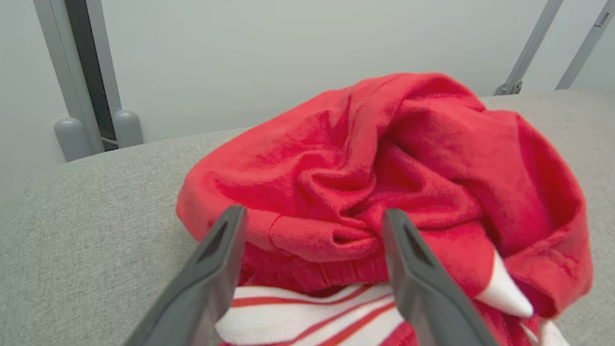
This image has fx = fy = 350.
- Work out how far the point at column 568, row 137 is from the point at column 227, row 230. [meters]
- around 0.474 meters
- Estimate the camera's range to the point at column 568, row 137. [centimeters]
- around 41.4 centimeters
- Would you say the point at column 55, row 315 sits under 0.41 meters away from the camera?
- yes
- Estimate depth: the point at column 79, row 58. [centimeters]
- around 49.9 centimeters
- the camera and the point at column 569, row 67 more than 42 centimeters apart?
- yes
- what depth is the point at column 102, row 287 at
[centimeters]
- around 19.4 centimeters
